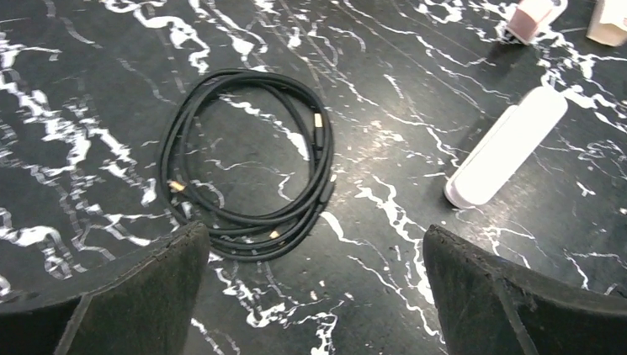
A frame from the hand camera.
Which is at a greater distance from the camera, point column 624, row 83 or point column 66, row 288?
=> Point column 624, row 83.
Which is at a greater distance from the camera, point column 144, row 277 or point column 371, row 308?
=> Point column 371, row 308.
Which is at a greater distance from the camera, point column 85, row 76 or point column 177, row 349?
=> Point column 85, row 76.
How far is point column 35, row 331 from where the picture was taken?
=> Around 60 mm.
